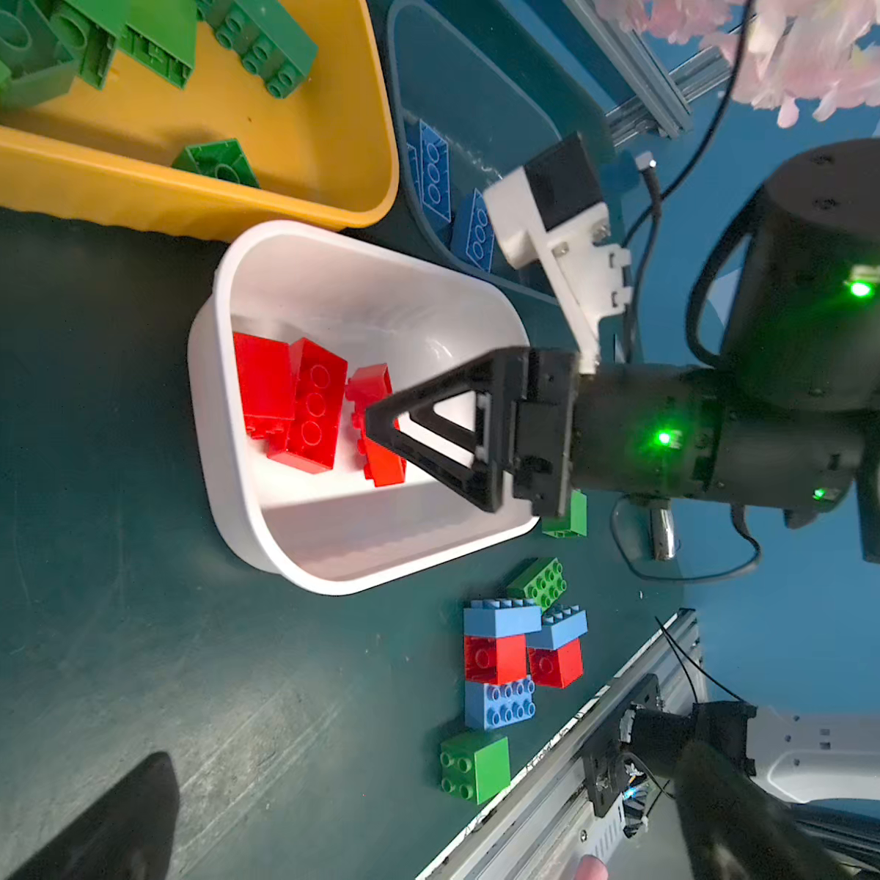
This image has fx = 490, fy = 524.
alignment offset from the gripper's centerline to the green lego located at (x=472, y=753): 3.4 centimeters right, then 21.7 centimeters down.
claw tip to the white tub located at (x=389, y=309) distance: 27.8 centimeters.
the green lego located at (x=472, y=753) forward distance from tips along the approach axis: 16.2 centimeters.
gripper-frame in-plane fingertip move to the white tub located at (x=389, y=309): 2.0 centimeters left, then 3.7 centimeters up.
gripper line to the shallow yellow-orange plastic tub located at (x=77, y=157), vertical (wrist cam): 10.5 centimeters up.
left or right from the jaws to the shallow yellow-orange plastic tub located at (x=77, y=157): Left.
